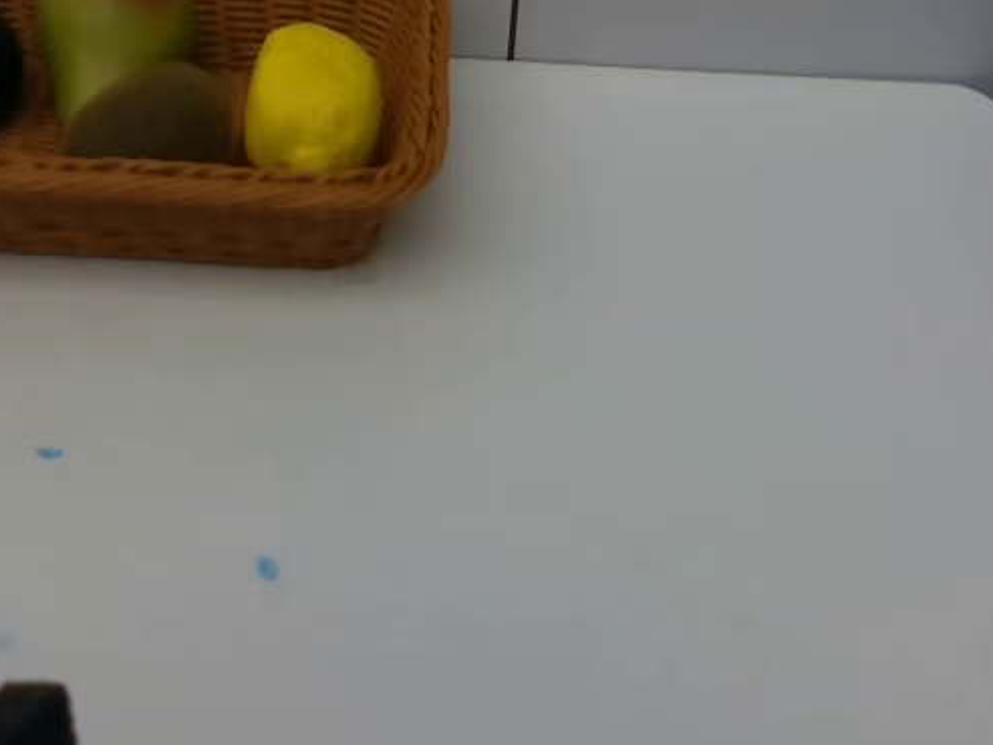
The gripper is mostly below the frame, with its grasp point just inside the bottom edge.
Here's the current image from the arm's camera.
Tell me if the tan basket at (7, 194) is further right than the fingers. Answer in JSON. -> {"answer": false}
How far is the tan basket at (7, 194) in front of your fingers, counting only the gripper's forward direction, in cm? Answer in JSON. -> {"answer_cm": 37.4}
